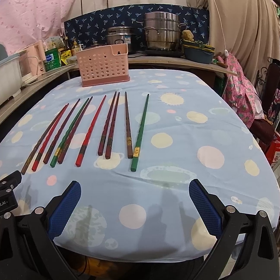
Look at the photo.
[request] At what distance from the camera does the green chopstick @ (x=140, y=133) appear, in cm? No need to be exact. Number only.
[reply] 23
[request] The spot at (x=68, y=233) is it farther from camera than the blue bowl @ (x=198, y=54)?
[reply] no
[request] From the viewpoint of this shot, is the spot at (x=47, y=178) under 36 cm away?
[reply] yes
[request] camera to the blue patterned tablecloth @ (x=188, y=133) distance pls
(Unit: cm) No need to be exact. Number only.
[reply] 23
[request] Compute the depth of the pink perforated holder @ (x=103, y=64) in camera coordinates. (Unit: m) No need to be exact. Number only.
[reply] 0.41
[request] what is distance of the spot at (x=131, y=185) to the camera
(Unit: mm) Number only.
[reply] 160
